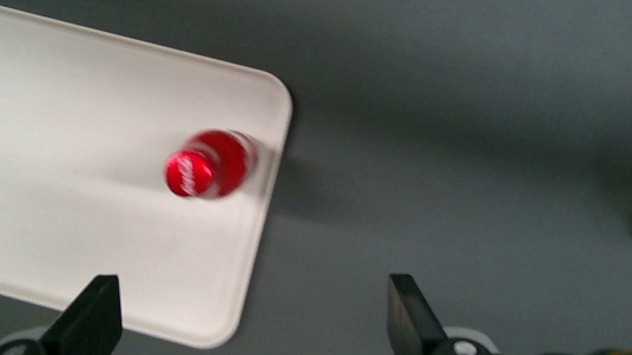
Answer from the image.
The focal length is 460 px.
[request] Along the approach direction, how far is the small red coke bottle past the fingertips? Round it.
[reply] 0.14 m
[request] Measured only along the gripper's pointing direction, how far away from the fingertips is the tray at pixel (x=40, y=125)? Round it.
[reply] 0.29 m
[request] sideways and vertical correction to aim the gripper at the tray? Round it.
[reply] left: 0.22 m and up: 0.02 m
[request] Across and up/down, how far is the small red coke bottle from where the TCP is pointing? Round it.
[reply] left: 0.03 m and up: 0.01 m
